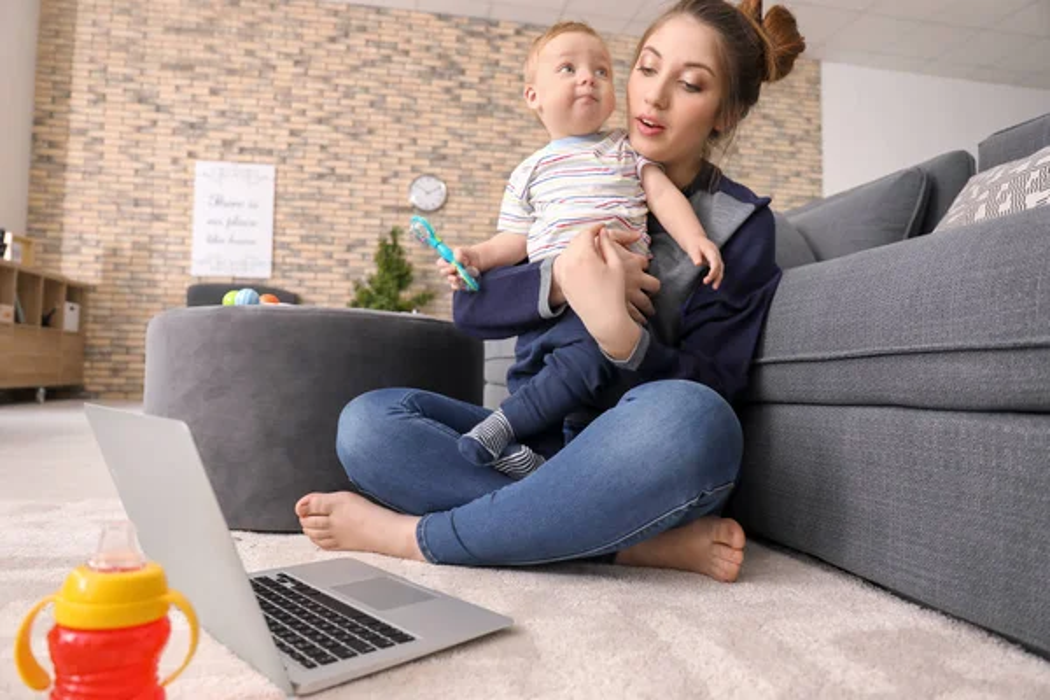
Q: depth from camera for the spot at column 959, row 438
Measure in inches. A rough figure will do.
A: about 40 in
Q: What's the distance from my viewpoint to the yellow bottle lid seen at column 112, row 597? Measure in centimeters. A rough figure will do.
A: about 65 cm
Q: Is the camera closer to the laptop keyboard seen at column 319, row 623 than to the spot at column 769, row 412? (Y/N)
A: Y
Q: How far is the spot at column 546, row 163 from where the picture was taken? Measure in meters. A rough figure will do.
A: about 1.27 m
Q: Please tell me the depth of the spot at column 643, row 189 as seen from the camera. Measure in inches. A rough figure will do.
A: about 49 in
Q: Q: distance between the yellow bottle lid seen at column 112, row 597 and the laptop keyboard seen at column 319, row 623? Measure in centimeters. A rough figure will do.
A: about 30 cm
